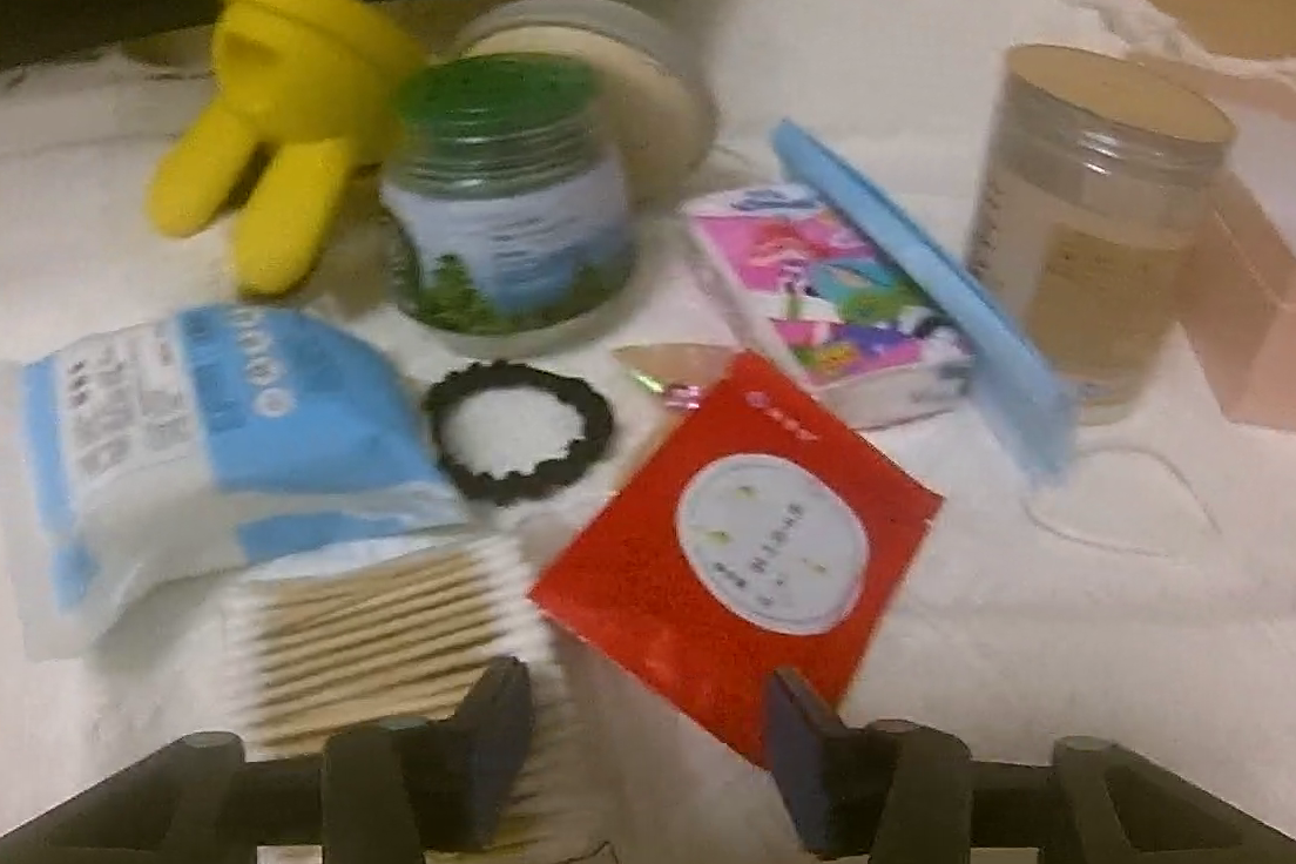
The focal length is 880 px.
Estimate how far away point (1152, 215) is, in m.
0.203
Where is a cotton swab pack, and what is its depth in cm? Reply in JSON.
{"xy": [397, 641], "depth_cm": 17.0}
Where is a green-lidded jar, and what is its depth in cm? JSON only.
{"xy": [508, 218], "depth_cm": 23.4}
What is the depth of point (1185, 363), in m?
0.278
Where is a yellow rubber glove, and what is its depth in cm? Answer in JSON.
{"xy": [279, 113], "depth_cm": 24.1}
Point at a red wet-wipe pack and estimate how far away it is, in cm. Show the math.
Location: (743, 553)
Endpoints: (637, 471), (864, 651)
Size in the image = sqrt((864 - 637)^2 + (651 - 471)^2) = 290 px
Physical size: about 6.6 cm
Depth = focal length * physical size / size in the image = 880 * 6.6 / 290 = 20.0 cm
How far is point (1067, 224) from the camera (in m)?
0.215
